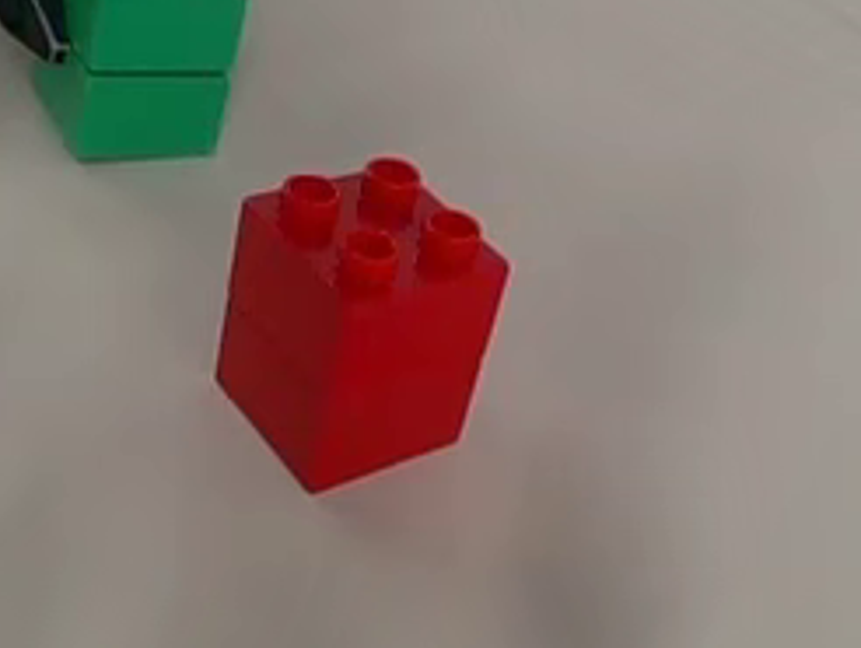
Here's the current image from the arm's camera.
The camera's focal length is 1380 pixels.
[request] Is the breadth of the red cube at (355, 316) smaller than 3 centimeters?
[reply] no
